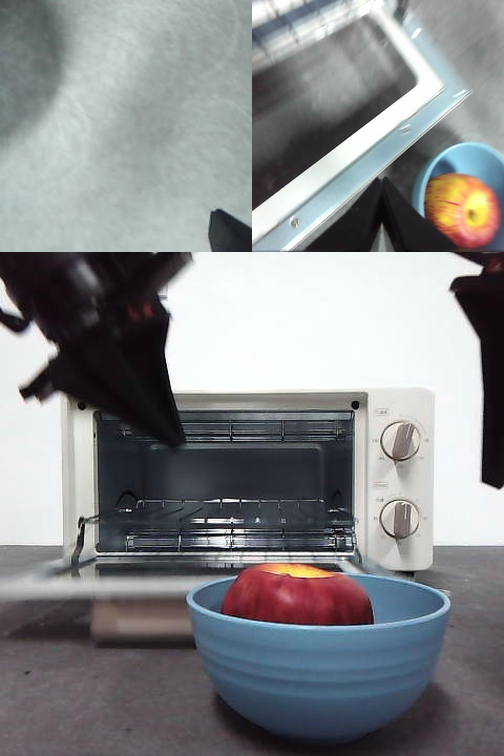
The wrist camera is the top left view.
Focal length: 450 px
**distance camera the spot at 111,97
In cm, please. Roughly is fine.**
Depth: 23 cm.

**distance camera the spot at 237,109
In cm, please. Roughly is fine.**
Depth: 23 cm.

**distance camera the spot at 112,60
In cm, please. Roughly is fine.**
Depth: 23 cm.

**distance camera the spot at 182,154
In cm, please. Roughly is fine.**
Depth: 23 cm.

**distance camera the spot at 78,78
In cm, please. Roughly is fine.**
Depth: 23 cm.

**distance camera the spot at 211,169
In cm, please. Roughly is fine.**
Depth: 23 cm.

